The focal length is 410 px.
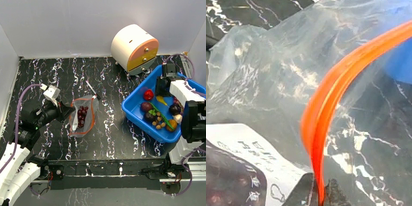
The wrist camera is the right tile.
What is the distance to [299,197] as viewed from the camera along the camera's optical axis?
0.387 ft

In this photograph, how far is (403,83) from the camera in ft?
1.540

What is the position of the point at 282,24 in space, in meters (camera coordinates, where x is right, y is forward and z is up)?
(-0.028, 0.451, 0.084)

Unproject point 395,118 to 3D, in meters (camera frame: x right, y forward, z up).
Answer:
(0.097, 0.449, -0.018)

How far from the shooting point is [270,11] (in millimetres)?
470

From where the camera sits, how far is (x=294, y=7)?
0.484 m

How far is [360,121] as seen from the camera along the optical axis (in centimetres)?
43.5

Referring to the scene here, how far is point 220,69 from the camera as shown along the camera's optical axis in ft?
1.348

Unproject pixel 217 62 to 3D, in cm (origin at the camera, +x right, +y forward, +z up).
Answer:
(-9.1, 41.4, 4.0)

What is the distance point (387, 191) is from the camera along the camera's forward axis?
1.325 feet

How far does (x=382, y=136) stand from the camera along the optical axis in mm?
434

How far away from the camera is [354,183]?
398mm

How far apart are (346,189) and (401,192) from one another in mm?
60
